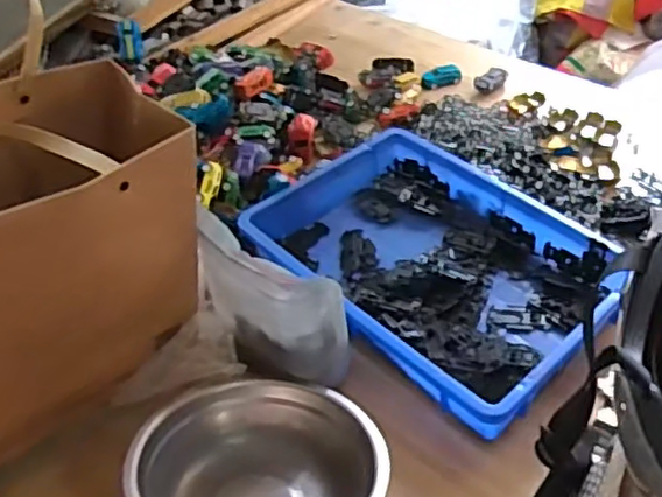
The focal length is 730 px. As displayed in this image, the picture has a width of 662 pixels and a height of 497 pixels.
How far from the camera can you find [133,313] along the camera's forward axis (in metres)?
0.632

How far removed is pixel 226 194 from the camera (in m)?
0.853

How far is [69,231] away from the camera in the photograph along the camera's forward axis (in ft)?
1.741

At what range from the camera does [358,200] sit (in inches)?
35.32

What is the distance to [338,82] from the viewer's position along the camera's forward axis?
1086mm

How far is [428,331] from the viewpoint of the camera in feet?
2.377

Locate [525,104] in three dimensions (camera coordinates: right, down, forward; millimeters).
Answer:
(281, -208, 1011)

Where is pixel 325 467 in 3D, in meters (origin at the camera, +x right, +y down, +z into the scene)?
(-0.001, 0.183, 0.645)

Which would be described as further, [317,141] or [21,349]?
[317,141]

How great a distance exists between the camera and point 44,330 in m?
0.561

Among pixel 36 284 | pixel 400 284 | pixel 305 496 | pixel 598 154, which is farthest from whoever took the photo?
pixel 598 154

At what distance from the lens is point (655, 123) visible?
0.971 m

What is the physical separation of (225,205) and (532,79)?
0.527 meters

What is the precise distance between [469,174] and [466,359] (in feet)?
0.814

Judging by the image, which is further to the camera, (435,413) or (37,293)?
(435,413)

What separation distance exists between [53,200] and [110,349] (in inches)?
6.90

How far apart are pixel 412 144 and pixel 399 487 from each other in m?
0.431

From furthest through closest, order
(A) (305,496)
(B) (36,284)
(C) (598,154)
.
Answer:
(C) (598,154) > (A) (305,496) > (B) (36,284)

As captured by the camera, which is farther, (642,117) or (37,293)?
(642,117)

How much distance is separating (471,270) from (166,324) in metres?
0.305

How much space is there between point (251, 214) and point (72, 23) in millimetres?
508

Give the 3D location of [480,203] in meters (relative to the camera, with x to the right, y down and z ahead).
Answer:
(0.179, -0.053, 0.846)

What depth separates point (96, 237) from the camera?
552 mm
